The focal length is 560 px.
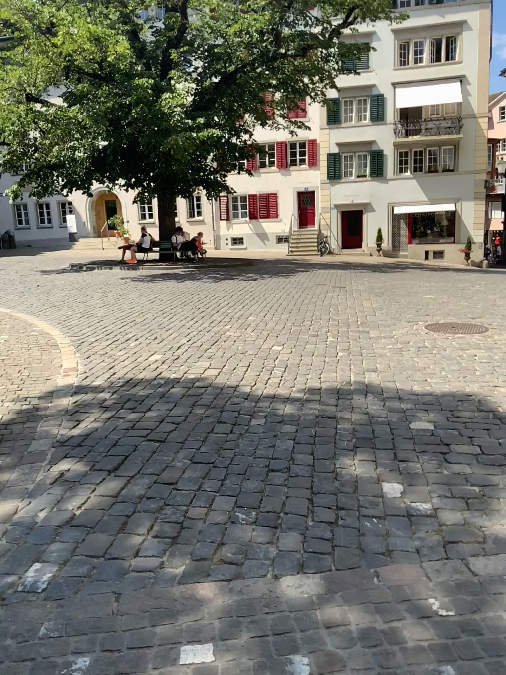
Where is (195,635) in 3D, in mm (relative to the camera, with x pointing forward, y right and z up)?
(2031, -214, -1084)

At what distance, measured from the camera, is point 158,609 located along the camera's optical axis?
2.19m

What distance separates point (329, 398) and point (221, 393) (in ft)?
3.08

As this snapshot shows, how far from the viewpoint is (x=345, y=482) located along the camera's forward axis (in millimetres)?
3240

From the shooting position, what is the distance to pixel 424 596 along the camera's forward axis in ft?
7.32

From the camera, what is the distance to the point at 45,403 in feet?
15.7

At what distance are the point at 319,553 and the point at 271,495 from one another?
594mm

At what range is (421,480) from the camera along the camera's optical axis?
128 inches

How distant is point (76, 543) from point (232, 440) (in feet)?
4.58

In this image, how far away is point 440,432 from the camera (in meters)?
3.92

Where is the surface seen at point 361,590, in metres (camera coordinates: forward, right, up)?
(2.28, 0.43, -1.03)

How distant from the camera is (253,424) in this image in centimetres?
416

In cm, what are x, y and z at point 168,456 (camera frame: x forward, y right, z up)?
(363, -55, -78)

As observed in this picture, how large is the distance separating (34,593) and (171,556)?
0.58m

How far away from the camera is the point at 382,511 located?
2914 millimetres

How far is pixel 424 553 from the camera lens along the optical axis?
8.32 feet

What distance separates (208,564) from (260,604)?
1.19 feet
